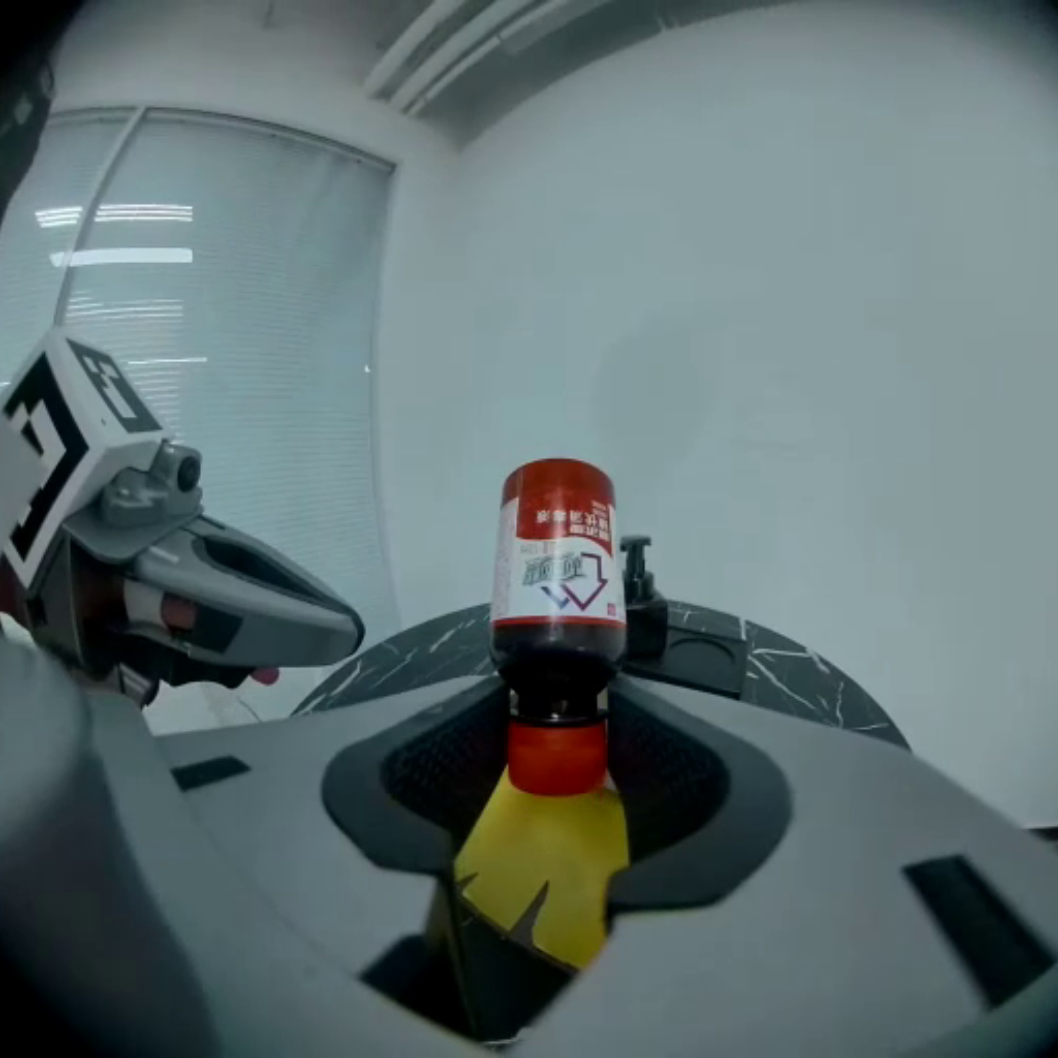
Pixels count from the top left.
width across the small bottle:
4.5 cm.
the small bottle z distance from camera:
9.8 cm.
